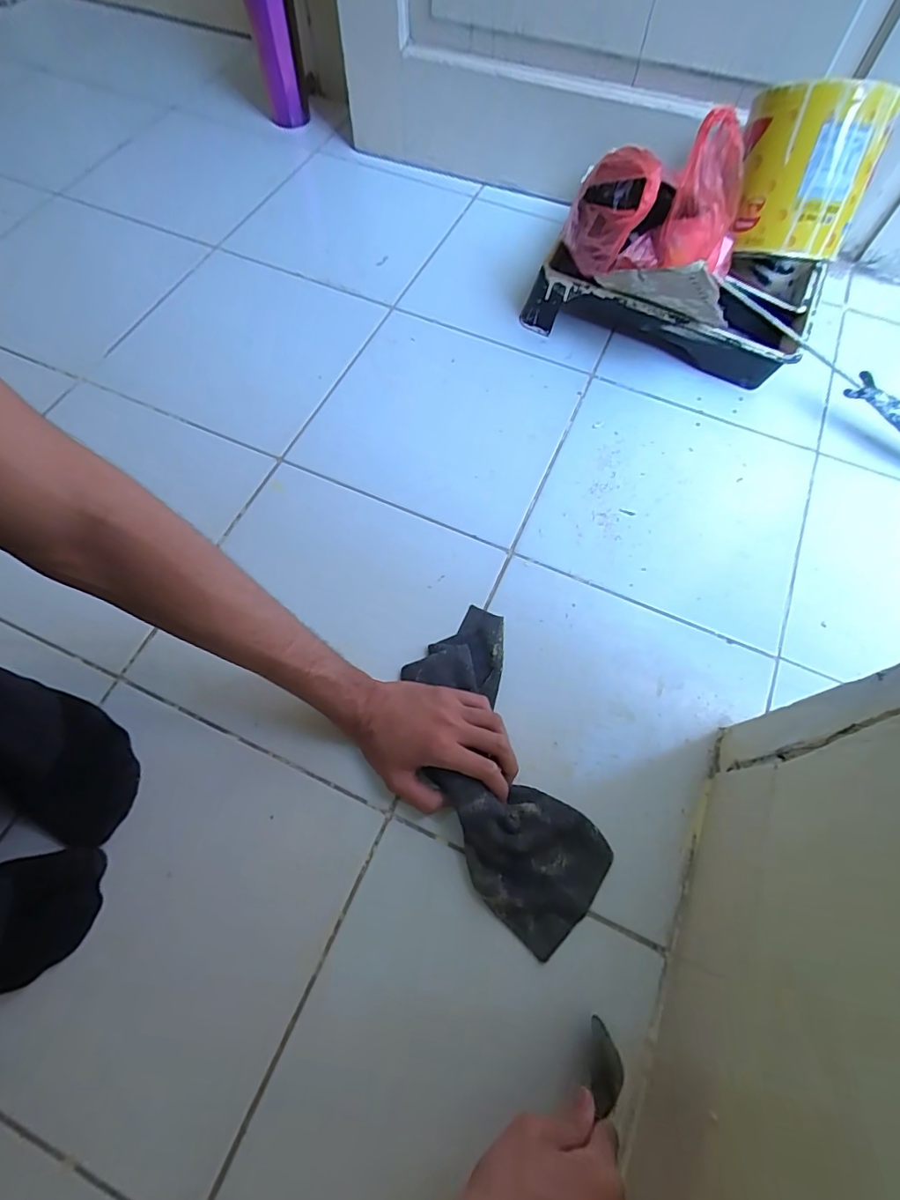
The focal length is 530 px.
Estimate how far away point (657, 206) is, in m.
0.539
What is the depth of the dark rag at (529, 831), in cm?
47.3
